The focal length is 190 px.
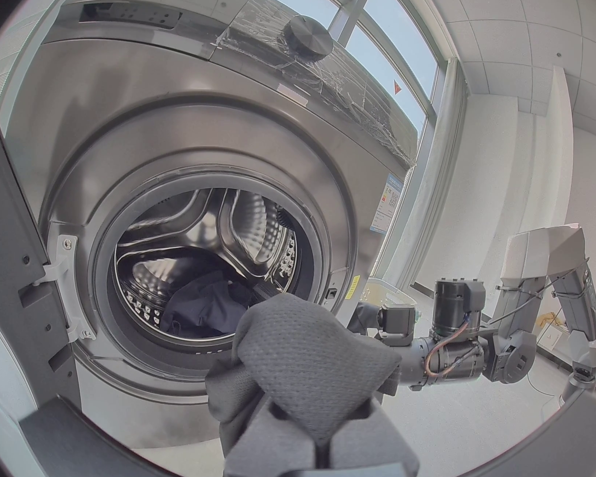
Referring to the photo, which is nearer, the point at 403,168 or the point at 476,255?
the point at 403,168

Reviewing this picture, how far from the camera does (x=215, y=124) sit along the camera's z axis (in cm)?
16.5

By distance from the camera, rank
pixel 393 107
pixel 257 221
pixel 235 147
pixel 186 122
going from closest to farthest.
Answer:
1. pixel 186 122
2. pixel 235 147
3. pixel 393 107
4. pixel 257 221

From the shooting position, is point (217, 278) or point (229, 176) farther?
point (217, 278)

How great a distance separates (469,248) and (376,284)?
165.9 cm

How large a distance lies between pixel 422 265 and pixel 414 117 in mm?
1673

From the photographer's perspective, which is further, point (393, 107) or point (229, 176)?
point (393, 107)

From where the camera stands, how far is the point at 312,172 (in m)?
0.240

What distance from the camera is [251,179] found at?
0.649 feet

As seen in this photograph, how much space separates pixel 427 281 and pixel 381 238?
7.117ft

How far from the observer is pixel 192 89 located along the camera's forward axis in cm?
13.5

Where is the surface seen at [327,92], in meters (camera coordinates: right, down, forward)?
(0.031, -0.174, 0.192)

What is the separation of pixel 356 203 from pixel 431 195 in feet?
5.821

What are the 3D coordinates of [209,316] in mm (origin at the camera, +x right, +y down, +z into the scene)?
(-188, 160, 362)

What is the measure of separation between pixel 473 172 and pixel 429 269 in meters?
1.293

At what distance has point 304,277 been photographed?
12.64 inches

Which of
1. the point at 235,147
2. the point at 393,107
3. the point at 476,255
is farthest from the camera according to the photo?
the point at 476,255

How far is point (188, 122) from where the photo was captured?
15.2 centimetres

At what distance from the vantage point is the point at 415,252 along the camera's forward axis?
67.73 inches

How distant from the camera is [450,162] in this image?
5.429 feet

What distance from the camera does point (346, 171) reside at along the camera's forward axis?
25.6 cm

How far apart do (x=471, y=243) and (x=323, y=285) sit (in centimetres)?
225.3

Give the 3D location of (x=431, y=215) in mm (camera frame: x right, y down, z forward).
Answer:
(1376, -255, 1685)
